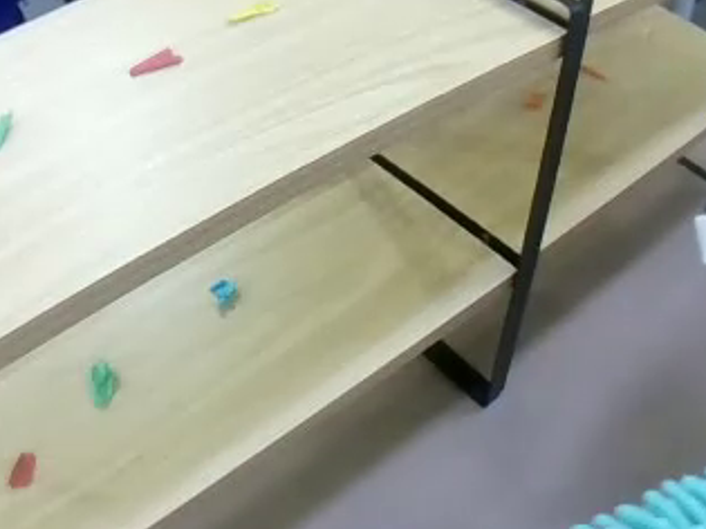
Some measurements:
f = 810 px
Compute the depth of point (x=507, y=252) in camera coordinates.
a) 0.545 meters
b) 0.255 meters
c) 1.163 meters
a

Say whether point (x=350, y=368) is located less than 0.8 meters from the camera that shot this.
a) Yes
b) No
a

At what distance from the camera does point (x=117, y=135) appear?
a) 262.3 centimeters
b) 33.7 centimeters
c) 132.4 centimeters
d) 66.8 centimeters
b

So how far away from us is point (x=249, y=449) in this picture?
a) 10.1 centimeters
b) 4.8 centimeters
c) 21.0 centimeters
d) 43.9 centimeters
d

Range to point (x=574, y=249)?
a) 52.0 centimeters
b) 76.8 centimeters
b

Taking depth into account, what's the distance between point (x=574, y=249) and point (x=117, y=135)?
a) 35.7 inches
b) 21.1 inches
b

